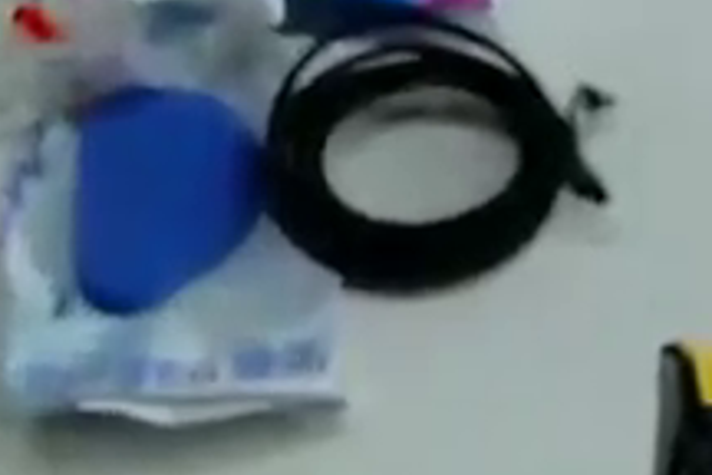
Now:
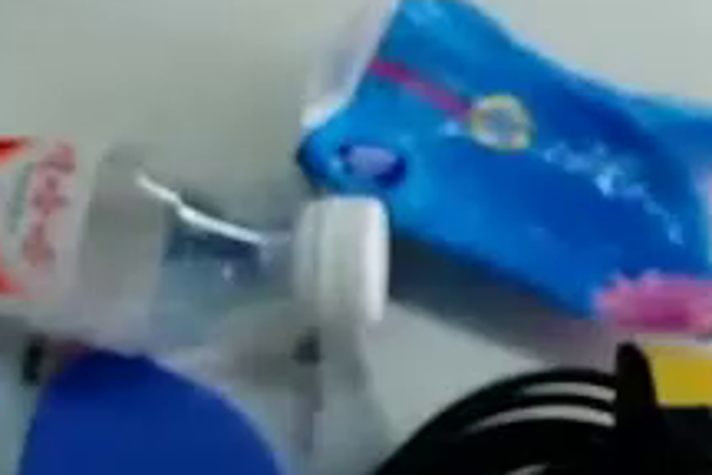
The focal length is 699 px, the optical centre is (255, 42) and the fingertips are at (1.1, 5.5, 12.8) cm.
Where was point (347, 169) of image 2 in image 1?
out of view
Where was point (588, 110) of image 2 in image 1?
out of view
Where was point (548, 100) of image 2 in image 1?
out of view
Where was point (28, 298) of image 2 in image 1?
[79, 40]
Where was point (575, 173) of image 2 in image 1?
out of view
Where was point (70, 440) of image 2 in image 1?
[107, 143]
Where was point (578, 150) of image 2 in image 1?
out of view
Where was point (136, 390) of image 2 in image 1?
[144, 108]
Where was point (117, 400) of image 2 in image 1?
[132, 116]
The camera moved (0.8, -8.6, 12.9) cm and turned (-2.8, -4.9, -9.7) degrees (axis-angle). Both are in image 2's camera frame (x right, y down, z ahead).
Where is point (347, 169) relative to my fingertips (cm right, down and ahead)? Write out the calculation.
Same point in image 1: out of view, so can't triangulate
Depth ≈ 19.0 cm
Right of the camera = (x − centre x) × depth ÷ focal length = (347 − 255) × 19.0 ÷ 699 = 2.5 cm
Down from the camera = (y − centre y) × depth ÷ focal length = (169 − 42) × 19.0 ÷ 699 = 3.5 cm
Offset = (right, down, depth) − fingertips = (2.5, 3.5, 19.0) − (1.1, 5.5, 12.8) = (1.4, -2.0, 6.2) cm
Is that point where the fingertips would close? no
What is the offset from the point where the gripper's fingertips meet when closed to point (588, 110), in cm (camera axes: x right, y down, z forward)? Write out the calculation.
Same point in image 1: out of view, so can't triangulate
Depth ≈ 19.6 cm
Right of the camera ≈ 10.2 cm
Down from the camera ≈ 2.1 cm
Offset = (right, down, depth) − fingertips = (10.2, 2.1, 19.6) − (1.1, 5.5, 12.8) = (9.1, -3.4, 6.8) cm
Is that point where the fingertips would close? no
